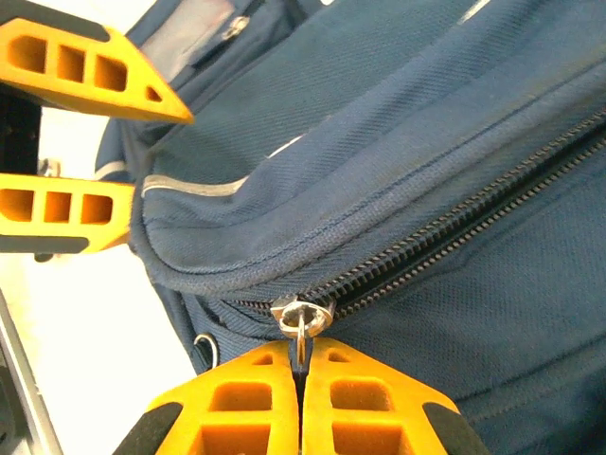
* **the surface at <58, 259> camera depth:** 39.0 centimetres.
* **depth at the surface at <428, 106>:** 9.2 centimetres.
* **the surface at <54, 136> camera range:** 48.8 centimetres.
